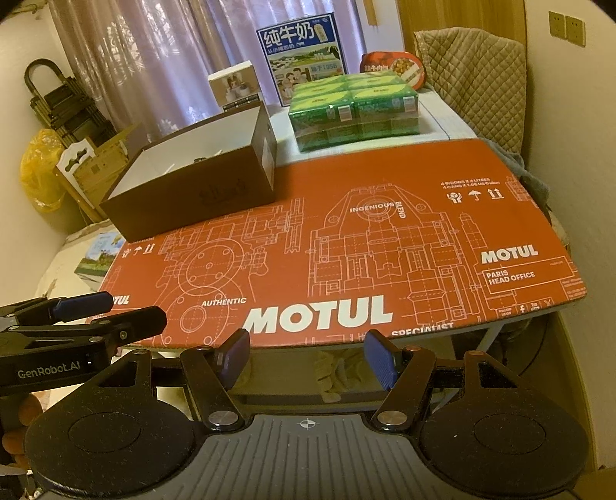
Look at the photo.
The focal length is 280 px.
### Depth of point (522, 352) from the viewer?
around 57.9 cm

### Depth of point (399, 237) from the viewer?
around 37.3 cm

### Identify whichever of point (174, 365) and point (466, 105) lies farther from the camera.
point (466, 105)

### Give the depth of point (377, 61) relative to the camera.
around 69.0 cm

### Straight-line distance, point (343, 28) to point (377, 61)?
around 92.3 cm

